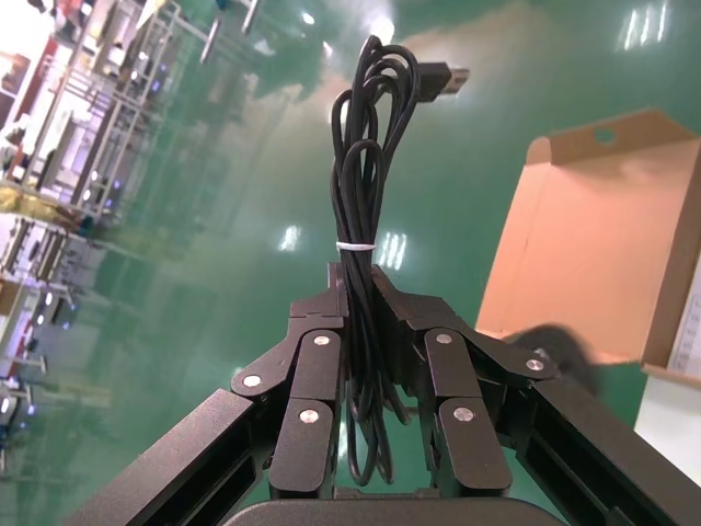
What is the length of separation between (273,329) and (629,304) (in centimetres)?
170.1

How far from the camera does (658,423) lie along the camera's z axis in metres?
0.47

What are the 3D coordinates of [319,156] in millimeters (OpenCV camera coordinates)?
(-152, -508, 2271)

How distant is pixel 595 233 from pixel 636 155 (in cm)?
8.9

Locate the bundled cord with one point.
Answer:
[363,155]

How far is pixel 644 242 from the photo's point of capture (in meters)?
0.47

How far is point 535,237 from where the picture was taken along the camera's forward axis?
0.58 m

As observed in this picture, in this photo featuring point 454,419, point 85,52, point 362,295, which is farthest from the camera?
point 85,52

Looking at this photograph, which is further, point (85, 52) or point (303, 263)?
point (85, 52)

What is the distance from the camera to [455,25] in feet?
6.43

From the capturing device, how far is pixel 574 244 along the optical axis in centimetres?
53.5

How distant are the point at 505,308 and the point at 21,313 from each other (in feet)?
16.44

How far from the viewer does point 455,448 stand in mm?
85

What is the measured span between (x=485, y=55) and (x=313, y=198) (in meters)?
0.91

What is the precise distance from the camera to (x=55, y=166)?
419.3 cm

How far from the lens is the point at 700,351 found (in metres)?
0.45

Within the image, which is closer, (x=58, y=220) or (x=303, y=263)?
(x=303, y=263)

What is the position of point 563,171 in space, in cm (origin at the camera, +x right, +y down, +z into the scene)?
(25.0, -10.8, 57.6)
